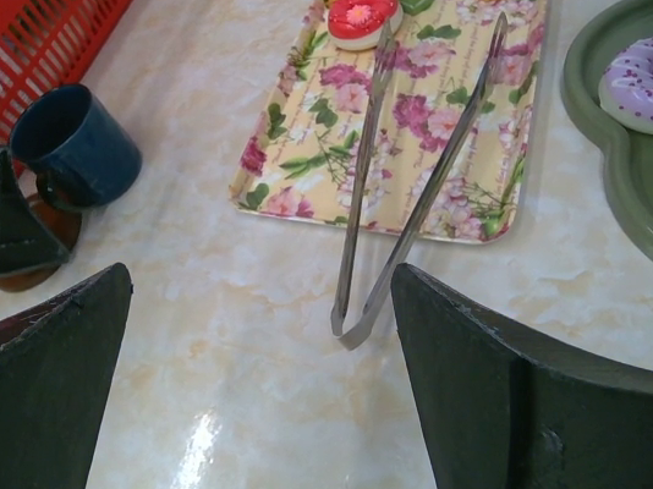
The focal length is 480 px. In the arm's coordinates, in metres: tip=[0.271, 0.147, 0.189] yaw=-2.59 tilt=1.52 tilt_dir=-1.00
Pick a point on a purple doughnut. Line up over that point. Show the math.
Purple doughnut: at (634, 78)
Spot straight below the gripper: (373, 413)
Offset right in the picture ≈ 0.194 m
Offset up in the picture ≈ 0.168 m
Picture right, in the arm's axes = (cos(yaw), sin(yaw)) = (cos(-2.59), sin(-2.59)) = (-0.852, -0.524)
Picture up, in the arm's axes = (-sin(yaw), cos(yaw)) = (0.524, -0.852)
Move = offset right · picture right + offset up · picture up = 0.194 · (-0.852, -0.524) + 0.168 · (0.524, -0.852) = (-0.077, -0.245) m
Goal = tip + move = (0.271, 0.147) + (-0.077, -0.245) = (0.194, -0.098) m
Distance to move = √((-0.077)² + (-0.245)²) = 0.257 m
Lined up before moving (within 0.02 m)? 0.257 ≥ 0.02, so no
